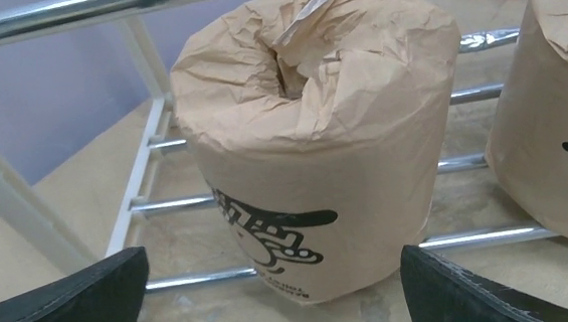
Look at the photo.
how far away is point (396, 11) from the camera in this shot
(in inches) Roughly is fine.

about 6 in

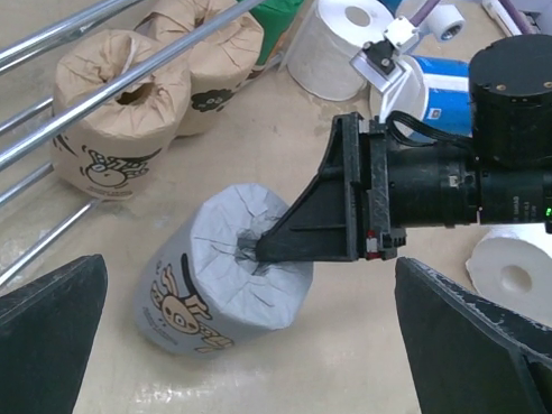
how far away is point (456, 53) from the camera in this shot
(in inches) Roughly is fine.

about 32 in

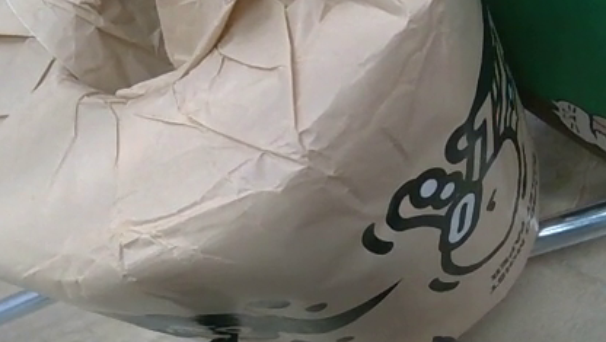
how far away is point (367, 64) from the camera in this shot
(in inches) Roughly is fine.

about 4 in

